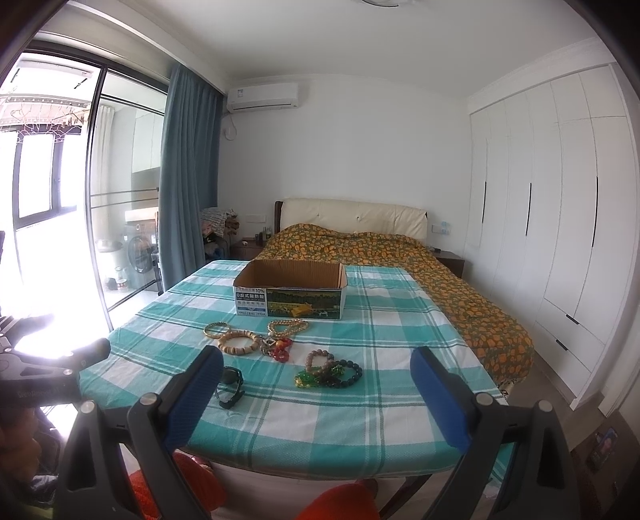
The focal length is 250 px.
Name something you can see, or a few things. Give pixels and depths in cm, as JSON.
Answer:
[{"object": "watch", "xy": [231, 385], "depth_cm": 37.8}, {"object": "orange patterned cover", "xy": [400, 256], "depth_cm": 233.6}, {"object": "blue curtain", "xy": [188, 180], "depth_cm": 188.9}]

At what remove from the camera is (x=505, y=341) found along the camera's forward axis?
935 millimetres

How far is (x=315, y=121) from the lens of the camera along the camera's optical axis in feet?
8.022

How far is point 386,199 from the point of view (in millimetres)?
2670

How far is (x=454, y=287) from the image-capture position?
1588mm

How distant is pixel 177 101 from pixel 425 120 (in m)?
2.712

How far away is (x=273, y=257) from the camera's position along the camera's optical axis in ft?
7.312

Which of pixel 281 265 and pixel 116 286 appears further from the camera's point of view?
pixel 116 286

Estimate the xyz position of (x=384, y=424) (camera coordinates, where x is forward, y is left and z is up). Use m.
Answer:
(0.308, -0.103, -0.220)

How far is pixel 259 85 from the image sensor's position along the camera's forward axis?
2292 mm

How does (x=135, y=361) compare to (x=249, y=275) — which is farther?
(x=249, y=275)

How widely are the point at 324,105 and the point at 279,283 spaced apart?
257.4 cm

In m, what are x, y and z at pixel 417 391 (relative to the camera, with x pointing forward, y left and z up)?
(0.370, -0.177, -0.201)

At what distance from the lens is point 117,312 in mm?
1530

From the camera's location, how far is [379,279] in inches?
36.17

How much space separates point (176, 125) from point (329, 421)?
2.332 m

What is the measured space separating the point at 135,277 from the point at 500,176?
4263 mm

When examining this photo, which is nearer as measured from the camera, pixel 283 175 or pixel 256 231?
pixel 283 175
